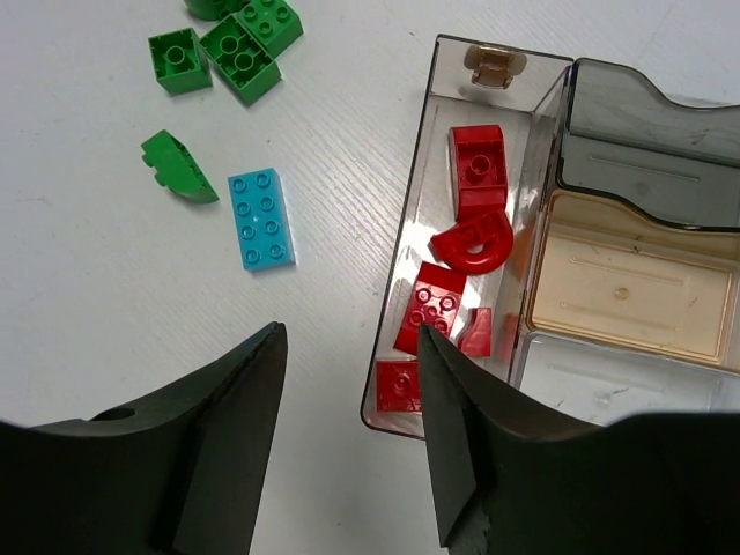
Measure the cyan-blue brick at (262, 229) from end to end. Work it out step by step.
Real size ≈ 6.4 cm
Edges: (252, 172), (269, 267)
Apparent size = sqrt((269 - 252)^2 + (267 - 172)^2) = 97 px
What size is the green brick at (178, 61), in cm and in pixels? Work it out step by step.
Real size ≈ 3.5 cm
Edges: (154, 68), (204, 55)
Apparent size = sqrt((204 - 154)^2 + (68 - 55)^2) = 52 px
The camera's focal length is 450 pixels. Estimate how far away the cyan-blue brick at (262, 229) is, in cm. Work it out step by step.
Depth = focal length * real size / apparent size = 450 * 6.4 / 97 = 29.7 cm
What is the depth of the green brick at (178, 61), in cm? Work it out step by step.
Depth = focal length * real size / apparent size = 450 * 3.5 / 52 = 30.3 cm
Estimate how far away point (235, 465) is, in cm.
9.4
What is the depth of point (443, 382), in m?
0.102
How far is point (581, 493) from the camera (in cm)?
4.4
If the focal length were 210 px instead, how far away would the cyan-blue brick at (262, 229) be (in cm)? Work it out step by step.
Depth = focal length * real size / apparent size = 210 * 6.4 / 97 = 13.9 cm
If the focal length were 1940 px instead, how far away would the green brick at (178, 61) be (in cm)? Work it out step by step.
Depth = focal length * real size / apparent size = 1940 * 3.5 / 52 = 130.6 cm
